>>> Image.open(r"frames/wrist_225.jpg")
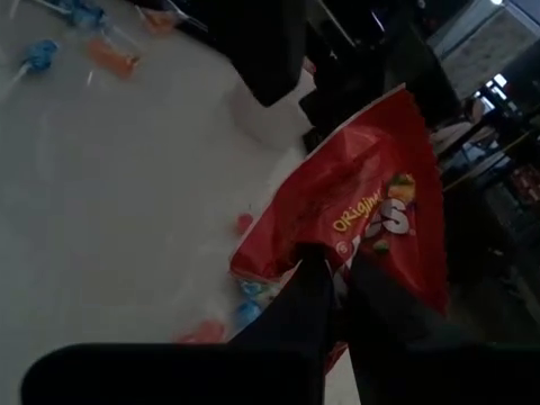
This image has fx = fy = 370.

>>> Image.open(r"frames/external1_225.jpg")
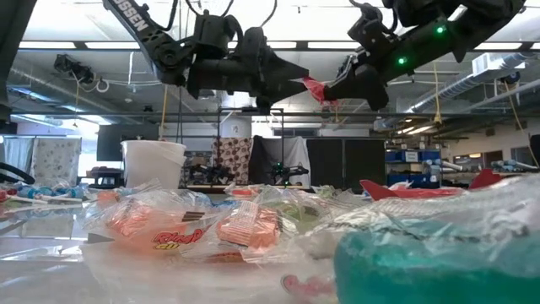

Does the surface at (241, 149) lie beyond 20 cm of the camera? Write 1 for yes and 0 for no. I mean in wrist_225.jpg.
1
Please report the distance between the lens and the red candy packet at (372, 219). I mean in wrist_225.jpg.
Maybe 9.6 cm.
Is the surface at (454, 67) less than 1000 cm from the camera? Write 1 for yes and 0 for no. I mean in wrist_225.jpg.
1
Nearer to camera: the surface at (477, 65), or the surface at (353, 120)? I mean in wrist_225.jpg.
The surface at (353, 120), by the look of it.
